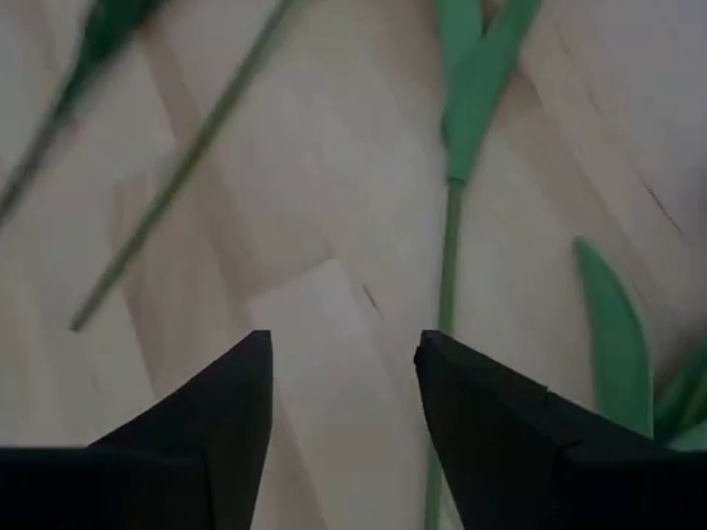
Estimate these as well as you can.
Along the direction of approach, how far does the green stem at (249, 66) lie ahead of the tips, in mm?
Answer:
about 131mm
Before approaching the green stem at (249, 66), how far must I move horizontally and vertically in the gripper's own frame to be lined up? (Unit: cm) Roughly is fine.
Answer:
3cm to the left, then 6cm up
